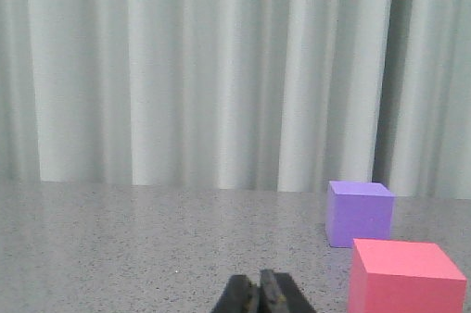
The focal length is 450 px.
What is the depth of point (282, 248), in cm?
48.1
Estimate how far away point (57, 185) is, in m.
0.709
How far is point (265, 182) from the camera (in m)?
0.758
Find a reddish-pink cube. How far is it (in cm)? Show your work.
Position in the image: (408, 286)
Opposite edges: (349, 297), (461, 305)
Apparent span = sqrt((461 - 349)^2 + (305 - 297)^2) = 112 px
True span ≈ 7.5 cm
Distance from the camera = focal length * true span / apparent span = 450 * 7.5 / 112 = 30.1 cm
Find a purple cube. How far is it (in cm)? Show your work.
Position in the image: (359, 206)
Opposite edges: (326, 213), (390, 216)
Apparent span = sqrt((390 - 326)^2 + (216 - 213)^2) = 64 px
True span ≈ 6.8 cm
Distance from the camera = focal length * true span / apparent span = 450 * 6.8 / 64 = 47.8 cm
